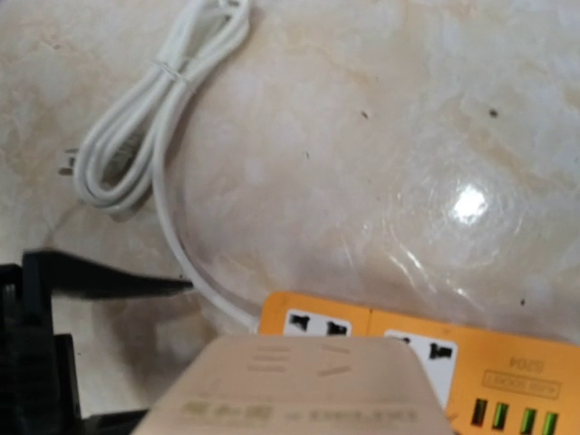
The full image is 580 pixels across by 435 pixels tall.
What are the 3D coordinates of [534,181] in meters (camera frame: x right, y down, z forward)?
(0.128, -0.019, 0.220)

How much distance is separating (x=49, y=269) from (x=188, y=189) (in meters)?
0.115

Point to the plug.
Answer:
[298, 390]

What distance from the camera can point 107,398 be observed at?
0.299m

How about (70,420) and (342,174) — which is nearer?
(70,420)

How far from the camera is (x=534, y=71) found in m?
0.228

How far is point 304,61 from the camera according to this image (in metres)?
0.281

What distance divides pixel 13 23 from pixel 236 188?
343mm

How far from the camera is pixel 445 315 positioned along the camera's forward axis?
0.227 m

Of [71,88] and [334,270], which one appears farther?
[71,88]

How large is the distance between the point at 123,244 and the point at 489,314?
0.237 m

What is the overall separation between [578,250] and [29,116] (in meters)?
0.428

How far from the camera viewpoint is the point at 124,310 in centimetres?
30.4

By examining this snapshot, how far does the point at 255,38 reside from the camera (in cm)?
29.9

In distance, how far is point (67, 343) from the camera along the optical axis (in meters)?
0.238

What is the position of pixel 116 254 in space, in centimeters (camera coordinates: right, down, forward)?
(-11.9, 2.6, 31.3)

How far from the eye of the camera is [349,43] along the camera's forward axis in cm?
27.2

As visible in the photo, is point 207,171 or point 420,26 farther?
point 207,171
